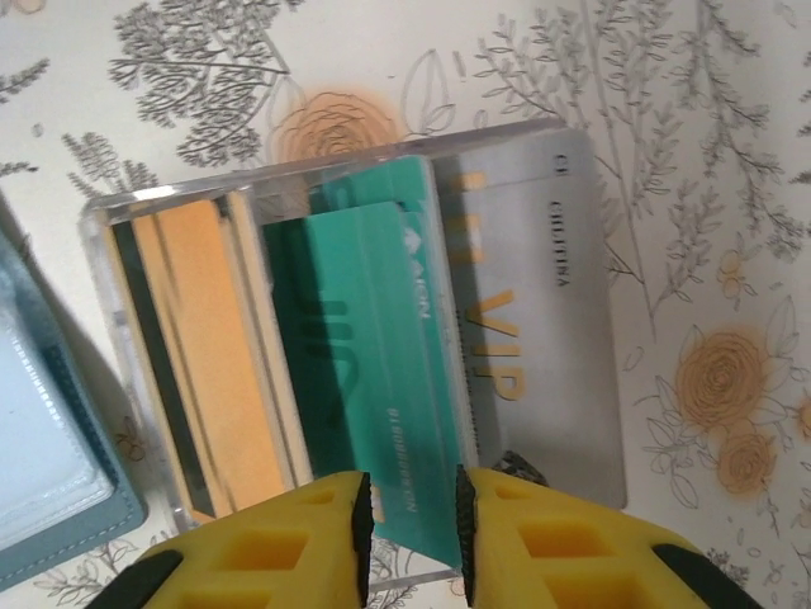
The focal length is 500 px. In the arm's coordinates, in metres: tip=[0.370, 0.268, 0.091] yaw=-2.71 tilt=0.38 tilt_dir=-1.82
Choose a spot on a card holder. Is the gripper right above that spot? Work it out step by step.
Card holder: at (69, 500)
Spot straight below the gripper: (391, 446)
Error right in the picture ≈ -0.084 m
Error up in the picture ≈ -0.024 m
Picture right, in the arm's axes = (cos(yaw), sin(yaw)) = (cos(-2.71), sin(-2.71)) = (-0.908, -0.418)
Picture up, in the arm's axes = (-sin(yaw), cos(yaw)) = (0.418, -0.908)
Move = error right × picture right + error up × picture up = -0.084 × (-0.908, -0.418) + (-0.024) × (0.418, -0.908) = (0.066, 0.057) m
Goal = tip + move = (0.370, 0.268) + (0.066, 0.057) = (0.436, 0.325) m
Distance to move = √(0.066² + 0.057²) = 0.087 m
Lined up (within 0.02 m)? 0.087 ≥ 0.02, so no
